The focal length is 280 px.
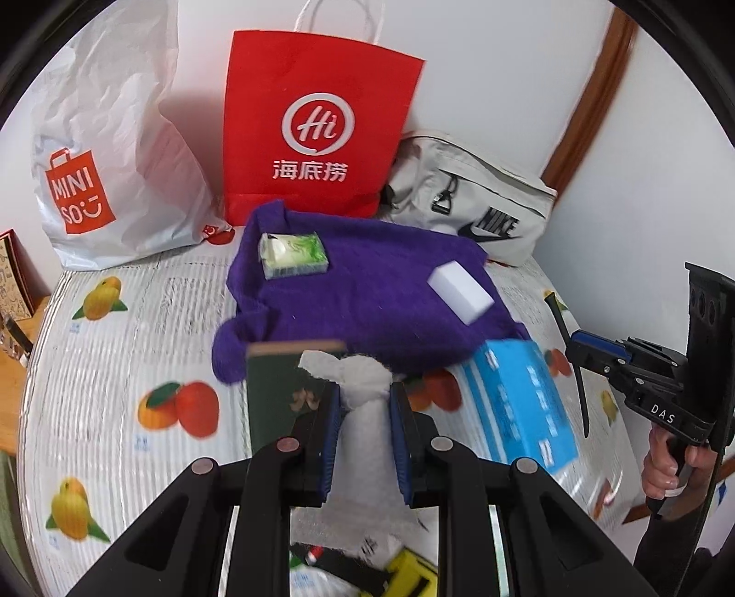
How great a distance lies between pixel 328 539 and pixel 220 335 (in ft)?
0.581

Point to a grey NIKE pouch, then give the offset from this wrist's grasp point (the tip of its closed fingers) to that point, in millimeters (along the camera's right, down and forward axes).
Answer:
[478, 207], offset (183, -211, 264)

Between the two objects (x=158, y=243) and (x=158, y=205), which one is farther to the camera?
(x=158, y=243)

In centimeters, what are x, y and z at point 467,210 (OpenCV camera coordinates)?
(16.4, -16.9, 39.6)

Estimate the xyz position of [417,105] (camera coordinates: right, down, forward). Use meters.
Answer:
(0.094, -0.369, 0.380)

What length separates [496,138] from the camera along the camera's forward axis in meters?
0.464

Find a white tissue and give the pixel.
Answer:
[363,404]

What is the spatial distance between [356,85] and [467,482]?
36.3 cm

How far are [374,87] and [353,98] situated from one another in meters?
0.029

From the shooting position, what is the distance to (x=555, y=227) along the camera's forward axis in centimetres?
60.2

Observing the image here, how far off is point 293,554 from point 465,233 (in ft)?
1.548

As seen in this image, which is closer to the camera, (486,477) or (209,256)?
(486,477)

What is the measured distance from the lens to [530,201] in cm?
42.6

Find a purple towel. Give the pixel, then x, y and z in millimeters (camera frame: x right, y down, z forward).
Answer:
(368, 294), at (6, -29, 339)

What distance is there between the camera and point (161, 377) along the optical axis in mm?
211

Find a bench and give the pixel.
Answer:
(115,349)

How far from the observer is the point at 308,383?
18.9 centimetres

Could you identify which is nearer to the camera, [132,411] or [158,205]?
[132,411]

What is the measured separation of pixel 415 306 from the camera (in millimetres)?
349

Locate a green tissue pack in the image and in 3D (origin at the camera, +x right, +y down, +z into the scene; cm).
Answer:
[294, 255], at (-7.7, -7.1, 30.6)

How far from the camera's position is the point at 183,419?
198 millimetres

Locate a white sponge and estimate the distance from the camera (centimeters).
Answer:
(462, 287), 35.2 centimeters

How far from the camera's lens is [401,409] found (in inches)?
3.92
